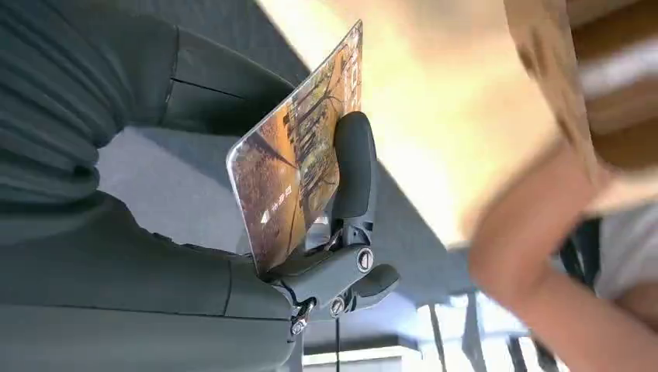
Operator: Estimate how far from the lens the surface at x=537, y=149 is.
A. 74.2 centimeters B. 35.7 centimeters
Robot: B
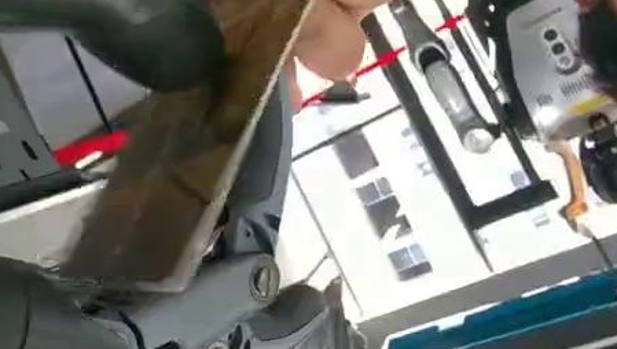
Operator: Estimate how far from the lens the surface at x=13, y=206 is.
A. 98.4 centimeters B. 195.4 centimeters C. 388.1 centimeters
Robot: A
